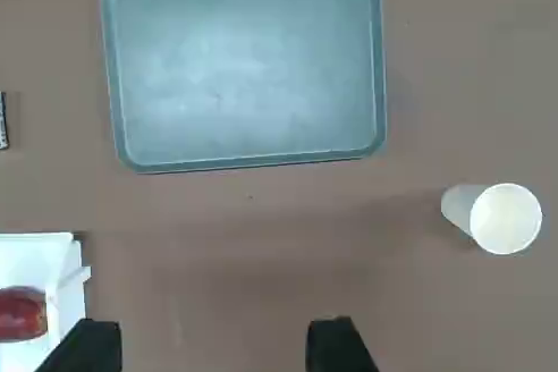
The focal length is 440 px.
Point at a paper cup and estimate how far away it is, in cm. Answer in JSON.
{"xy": [499, 216], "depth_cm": 47.9}
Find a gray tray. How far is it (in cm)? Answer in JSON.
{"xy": [243, 65], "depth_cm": 56.0}
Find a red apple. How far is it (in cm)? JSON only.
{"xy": [10, 314], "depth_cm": 54.8}
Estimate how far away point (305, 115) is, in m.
0.57
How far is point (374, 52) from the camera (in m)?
0.55
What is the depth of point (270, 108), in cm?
56.6
